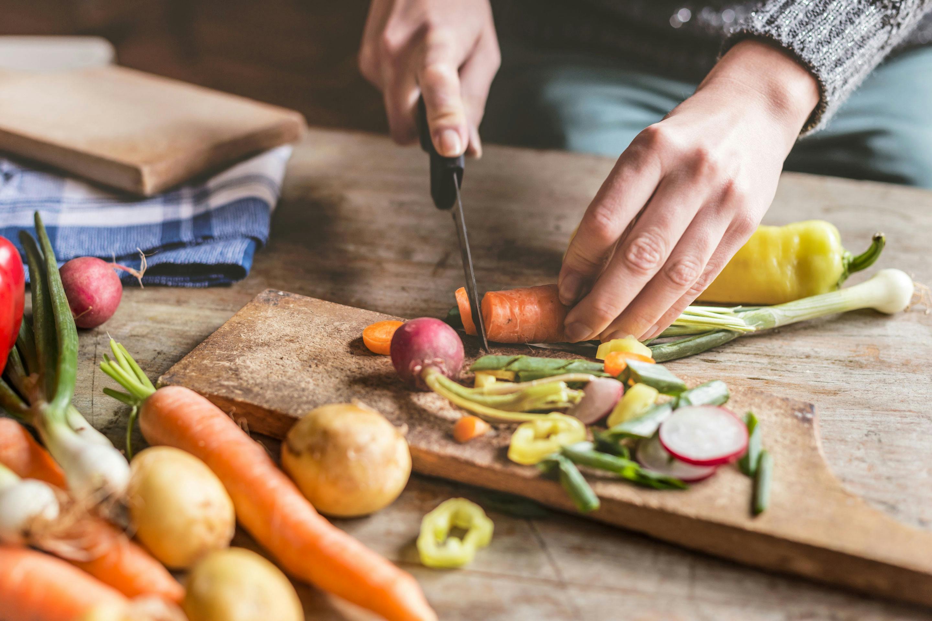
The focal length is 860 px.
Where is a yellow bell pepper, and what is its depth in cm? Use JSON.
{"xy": [788, 264], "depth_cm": 64.6}
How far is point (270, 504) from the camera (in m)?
0.444
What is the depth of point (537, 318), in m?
0.584
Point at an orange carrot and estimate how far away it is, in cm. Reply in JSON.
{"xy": [518, 315], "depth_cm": 58.0}
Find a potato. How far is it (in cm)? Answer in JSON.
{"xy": [347, 459], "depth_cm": 44.8}
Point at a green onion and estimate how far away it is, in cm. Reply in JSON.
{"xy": [831, 302], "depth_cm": 63.4}
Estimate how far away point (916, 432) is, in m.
0.534
